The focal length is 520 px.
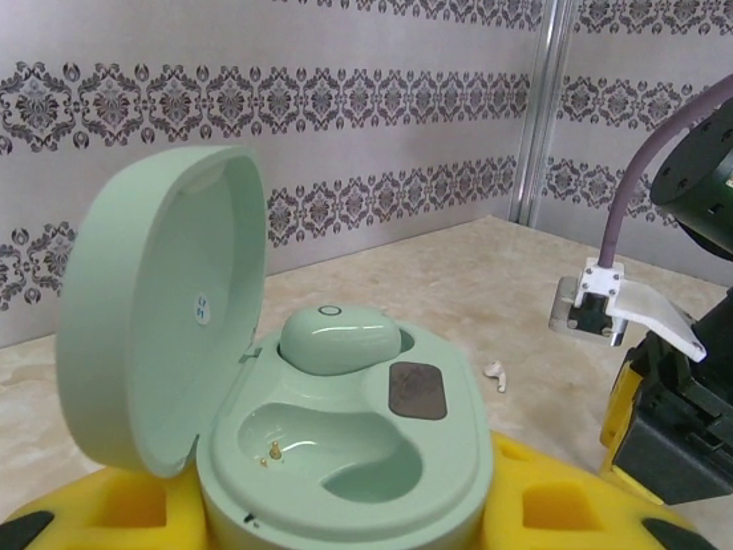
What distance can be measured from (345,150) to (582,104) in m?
0.457

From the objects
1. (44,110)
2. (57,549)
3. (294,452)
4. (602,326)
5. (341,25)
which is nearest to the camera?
(57,549)

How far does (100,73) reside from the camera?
16.93 inches

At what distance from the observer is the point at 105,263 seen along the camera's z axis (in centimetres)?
6.1

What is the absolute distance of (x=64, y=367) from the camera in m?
0.060

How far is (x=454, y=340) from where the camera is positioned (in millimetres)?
517

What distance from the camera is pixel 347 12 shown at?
58.5cm

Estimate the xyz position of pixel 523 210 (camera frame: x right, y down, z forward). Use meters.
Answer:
(0.292, -0.120, 0.979)

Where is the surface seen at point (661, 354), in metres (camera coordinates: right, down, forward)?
(0.170, 0.045, 0.306)

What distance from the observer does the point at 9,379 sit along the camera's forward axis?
1.332 ft

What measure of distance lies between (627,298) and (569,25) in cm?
70.2

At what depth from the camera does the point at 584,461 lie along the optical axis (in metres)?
0.375

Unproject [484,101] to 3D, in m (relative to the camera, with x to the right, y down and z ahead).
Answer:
(0.183, -0.271, 0.816)

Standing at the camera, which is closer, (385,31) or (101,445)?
(101,445)

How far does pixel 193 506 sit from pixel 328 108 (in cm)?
58.9

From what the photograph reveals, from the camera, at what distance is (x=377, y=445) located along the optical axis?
8.2cm

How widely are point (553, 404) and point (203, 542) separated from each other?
0.411 metres

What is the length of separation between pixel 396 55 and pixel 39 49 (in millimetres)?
410

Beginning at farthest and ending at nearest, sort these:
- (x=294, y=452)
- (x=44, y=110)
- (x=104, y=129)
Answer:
1. (x=104, y=129)
2. (x=44, y=110)
3. (x=294, y=452)

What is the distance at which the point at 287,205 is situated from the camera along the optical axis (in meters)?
0.617

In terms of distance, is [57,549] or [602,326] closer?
[57,549]

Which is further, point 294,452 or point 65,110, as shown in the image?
point 65,110

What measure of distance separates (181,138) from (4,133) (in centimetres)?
14.9
